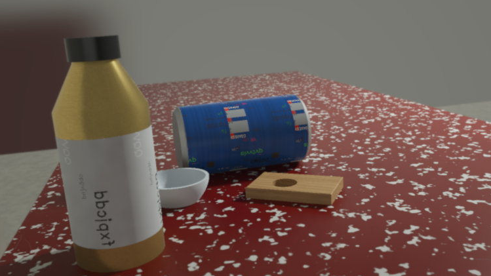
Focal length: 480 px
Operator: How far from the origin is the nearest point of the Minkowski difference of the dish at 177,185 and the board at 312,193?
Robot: 3.0 centimeters.
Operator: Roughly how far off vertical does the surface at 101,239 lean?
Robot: 0 degrees.
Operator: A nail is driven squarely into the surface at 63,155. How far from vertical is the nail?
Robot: 89 degrees.
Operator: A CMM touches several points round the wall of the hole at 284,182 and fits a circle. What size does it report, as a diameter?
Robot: 2.1 centimeters.
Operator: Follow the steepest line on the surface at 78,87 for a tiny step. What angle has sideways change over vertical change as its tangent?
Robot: 29 degrees.
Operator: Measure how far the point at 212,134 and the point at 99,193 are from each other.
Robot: 16.3 centimeters.
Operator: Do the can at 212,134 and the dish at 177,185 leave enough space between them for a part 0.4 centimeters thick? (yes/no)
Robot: Yes.
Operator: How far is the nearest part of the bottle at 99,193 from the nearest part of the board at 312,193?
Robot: 8.6 centimeters.
